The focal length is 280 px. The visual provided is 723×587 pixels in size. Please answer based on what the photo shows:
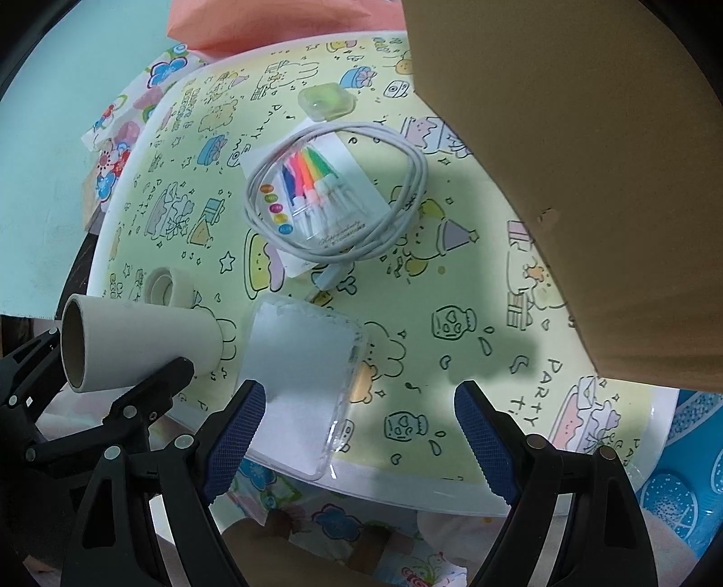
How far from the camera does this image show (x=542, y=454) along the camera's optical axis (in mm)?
63

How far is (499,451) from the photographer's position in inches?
2.82

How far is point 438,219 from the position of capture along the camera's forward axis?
0.162 m

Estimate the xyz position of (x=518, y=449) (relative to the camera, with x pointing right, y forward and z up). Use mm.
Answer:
(48, 68, -41)

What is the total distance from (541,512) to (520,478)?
0.016 metres

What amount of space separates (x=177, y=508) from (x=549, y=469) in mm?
99

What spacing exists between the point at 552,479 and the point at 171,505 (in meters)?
0.100

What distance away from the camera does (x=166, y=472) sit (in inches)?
2.21

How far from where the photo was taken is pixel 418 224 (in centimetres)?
16.4

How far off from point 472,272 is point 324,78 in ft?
0.784

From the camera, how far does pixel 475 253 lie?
0.508 ft

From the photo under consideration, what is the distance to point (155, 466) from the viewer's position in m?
0.058

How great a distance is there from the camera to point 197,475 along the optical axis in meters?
0.063

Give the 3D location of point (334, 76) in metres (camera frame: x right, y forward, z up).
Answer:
(-0.026, 0.200, 0.236)

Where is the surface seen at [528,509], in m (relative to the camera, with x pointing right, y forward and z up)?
(0.040, 0.045, -0.046)

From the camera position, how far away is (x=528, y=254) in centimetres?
14.8
